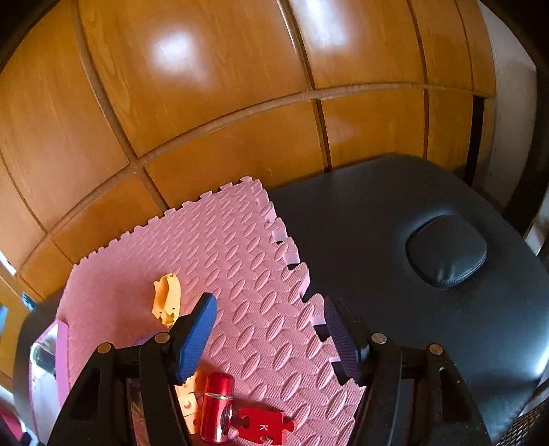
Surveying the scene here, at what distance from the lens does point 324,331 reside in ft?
0.598

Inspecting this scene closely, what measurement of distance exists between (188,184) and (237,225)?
176 mm

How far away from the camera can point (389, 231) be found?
0.276 metres

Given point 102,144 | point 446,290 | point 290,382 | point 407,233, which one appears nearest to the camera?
point 290,382

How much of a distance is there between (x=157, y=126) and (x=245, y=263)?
0.306 meters

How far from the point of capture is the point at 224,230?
0.325 meters

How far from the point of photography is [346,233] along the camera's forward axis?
29.2 centimetres

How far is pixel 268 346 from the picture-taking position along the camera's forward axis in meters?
0.185

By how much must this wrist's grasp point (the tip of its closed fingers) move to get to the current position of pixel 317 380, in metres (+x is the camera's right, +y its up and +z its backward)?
(0.040, -0.085, -0.020)

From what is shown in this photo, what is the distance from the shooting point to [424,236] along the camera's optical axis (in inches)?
9.82

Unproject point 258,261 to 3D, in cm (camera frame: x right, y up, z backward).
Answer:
(-1.4, -2.7, -26.3)

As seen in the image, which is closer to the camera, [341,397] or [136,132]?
[341,397]

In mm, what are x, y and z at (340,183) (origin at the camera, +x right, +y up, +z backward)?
(135, 109, -383)

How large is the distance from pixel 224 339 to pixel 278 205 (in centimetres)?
24.7

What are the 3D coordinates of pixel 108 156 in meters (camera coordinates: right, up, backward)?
(-0.327, 0.169, -0.311)

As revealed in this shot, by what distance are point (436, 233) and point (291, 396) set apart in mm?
291

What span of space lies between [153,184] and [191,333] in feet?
1.331

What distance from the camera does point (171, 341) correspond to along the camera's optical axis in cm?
7.1

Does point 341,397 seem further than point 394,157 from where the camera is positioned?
No

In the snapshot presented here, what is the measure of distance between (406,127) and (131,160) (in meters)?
0.675

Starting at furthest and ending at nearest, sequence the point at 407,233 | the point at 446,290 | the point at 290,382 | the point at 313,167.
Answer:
the point at 313,167 → the point at 407,233 → the point at 446,290 → the point at 290,382

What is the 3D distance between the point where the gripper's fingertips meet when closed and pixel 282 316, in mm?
86

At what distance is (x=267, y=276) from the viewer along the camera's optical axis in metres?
0.244

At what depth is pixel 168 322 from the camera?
22.0 centimetres

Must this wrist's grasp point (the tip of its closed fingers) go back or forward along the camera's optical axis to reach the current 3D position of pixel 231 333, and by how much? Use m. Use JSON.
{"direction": "forward", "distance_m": 0.074}

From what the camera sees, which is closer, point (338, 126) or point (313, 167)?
point (338, 126)

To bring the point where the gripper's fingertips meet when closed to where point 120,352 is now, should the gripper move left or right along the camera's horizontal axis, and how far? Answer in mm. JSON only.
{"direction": "left", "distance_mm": 65}
